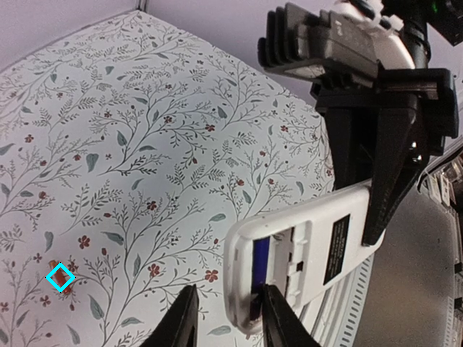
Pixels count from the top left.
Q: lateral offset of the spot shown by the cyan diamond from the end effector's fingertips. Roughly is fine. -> left 8 in
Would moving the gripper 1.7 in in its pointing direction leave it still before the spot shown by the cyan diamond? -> yes
